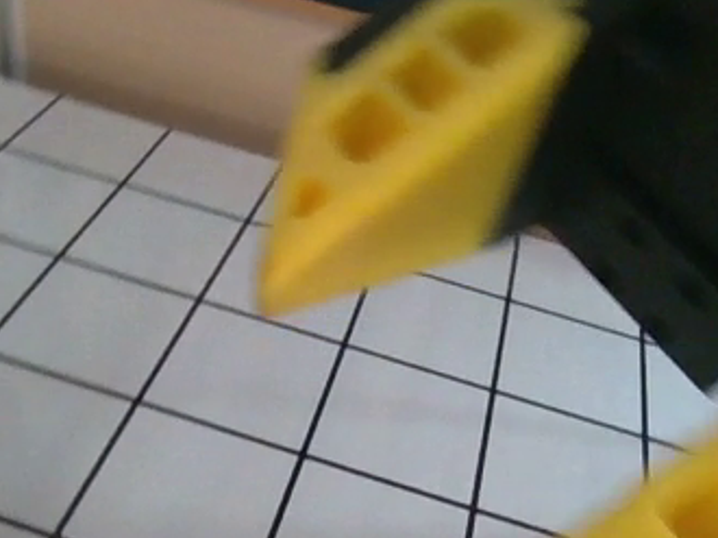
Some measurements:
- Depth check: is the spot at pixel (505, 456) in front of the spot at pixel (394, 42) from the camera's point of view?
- No
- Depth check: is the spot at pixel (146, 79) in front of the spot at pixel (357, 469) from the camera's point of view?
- No
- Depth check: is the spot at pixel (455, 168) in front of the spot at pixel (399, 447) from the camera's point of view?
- Yes
